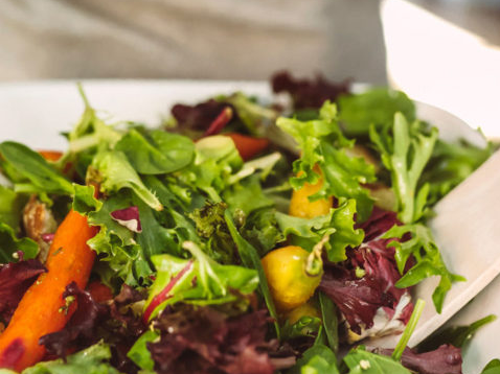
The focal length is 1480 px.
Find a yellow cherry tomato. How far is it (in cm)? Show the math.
Location: (290, 276)
Opposite edges: (282, 246), (296, 307)
Size in the image = √((296 − 282)² + (307 − 246)²) = 63 px
Physical size ≈ 2.5 cm
Depth = focal length × physical size / size in the image = 1480 × 2.5 / 63 = 58.7 cm
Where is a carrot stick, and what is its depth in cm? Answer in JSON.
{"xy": [40, 302], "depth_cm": 57.3}
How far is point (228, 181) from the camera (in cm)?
65.2
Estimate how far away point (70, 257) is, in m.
0.598
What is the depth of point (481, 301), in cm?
60.9
